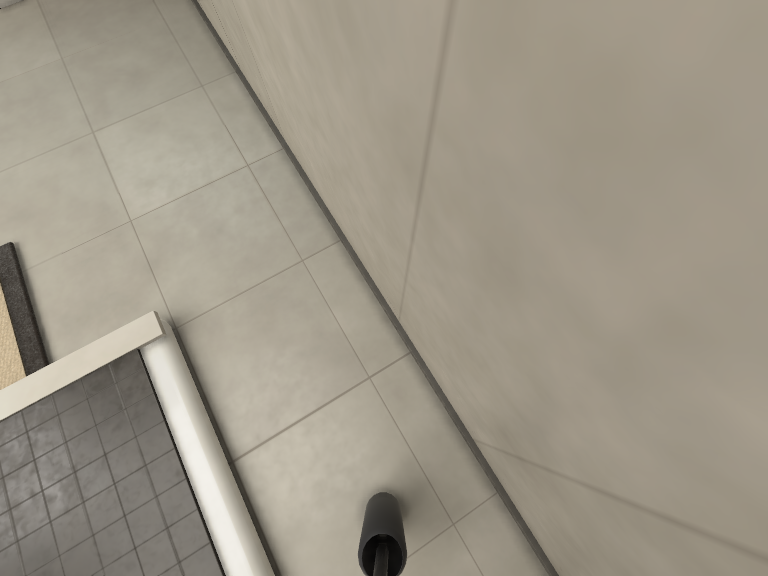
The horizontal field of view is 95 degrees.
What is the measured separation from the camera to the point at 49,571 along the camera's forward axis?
1.03 m

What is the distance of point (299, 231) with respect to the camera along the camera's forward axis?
4.901 feet

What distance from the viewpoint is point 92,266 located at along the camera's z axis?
1447mm

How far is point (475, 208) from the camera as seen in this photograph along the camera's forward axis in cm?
39.7

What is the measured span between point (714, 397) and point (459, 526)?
115.6cm

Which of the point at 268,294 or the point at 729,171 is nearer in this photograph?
the point at 729,171

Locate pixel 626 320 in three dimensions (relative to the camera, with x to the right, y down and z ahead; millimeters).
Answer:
(192, 26, 278)

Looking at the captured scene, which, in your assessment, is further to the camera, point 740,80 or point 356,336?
point 356,336

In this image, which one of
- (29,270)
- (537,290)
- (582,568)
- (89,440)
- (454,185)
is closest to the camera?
(537,290)

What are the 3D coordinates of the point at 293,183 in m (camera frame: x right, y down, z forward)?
(-0.405, -0.468, 1.569)

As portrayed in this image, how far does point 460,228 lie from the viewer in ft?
1.50

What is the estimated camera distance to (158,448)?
1.13 meters

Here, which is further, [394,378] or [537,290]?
[394,378]

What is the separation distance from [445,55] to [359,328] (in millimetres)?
1124

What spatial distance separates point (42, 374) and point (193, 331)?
0.48 meters

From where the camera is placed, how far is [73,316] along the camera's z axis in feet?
4.53

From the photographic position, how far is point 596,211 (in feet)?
0.82

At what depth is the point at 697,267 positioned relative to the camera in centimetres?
20.5

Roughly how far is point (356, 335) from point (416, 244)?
30.12 inches

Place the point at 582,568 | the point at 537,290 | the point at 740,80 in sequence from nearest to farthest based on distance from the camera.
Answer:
the point at 740,80, the point at 537,290, the point at 582,568

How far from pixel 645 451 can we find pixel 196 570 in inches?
49.41

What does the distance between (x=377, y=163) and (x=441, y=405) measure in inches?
37.23

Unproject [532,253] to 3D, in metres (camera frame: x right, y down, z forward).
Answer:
(0.146, -0.034, 0.344)
